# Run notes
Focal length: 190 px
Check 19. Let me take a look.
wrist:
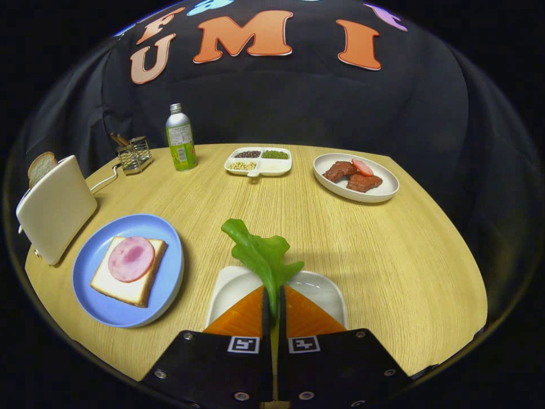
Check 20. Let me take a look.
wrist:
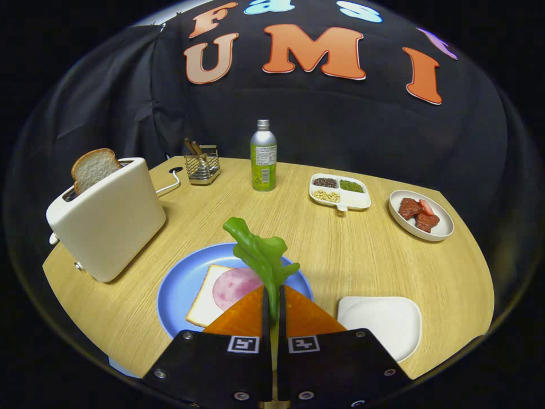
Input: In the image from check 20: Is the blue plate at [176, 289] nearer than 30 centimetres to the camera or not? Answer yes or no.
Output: yes
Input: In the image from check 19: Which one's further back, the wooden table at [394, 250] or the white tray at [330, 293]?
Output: the wooden table
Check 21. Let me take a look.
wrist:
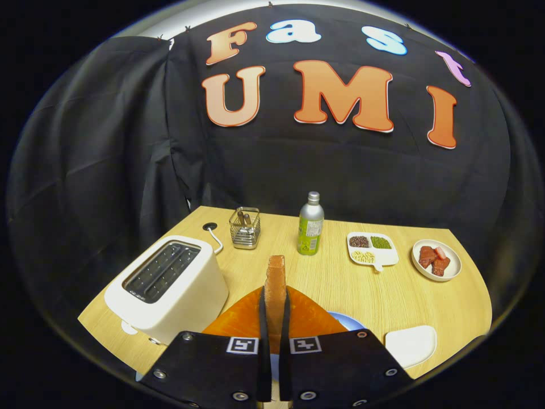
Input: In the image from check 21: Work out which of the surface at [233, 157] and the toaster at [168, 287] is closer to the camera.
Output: the toaster at [168, 287]
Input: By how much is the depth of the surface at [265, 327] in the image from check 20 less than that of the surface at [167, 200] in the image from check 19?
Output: 25.0 centimetres
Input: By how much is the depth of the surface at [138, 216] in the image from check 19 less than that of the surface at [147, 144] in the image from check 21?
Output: 46.9 centimetres
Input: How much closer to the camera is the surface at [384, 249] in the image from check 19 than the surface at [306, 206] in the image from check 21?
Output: 21.4 centimetres
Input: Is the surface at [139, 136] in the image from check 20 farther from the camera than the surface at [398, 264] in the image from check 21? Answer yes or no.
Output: yes
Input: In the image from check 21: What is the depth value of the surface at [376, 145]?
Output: 56.4 centimetres
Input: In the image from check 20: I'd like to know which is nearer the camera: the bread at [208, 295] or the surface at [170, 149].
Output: the bread at [208, 295]
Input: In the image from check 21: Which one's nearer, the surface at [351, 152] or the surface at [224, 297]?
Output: the surface at [224, 297]
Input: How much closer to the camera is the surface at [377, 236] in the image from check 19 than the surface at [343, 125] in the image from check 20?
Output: 31.9 centimetres
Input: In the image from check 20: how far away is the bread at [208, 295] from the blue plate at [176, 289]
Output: 5.1 centimetres
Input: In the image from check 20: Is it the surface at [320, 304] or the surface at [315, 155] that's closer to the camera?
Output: the surface at [320, 304]
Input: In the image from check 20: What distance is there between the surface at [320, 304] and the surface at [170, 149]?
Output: 108.3 centimetres
